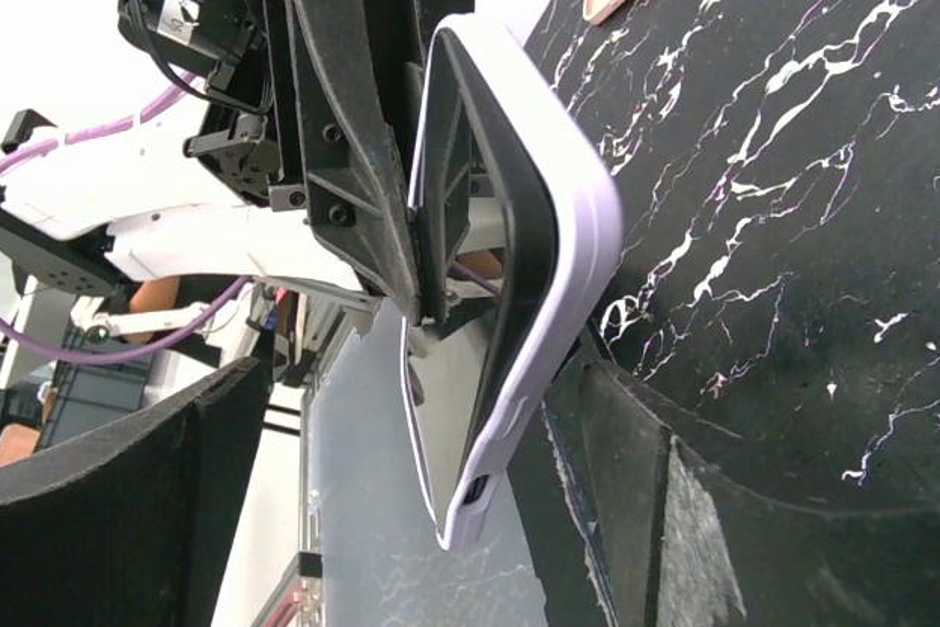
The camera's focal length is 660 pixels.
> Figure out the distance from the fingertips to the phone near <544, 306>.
4.6 cm.
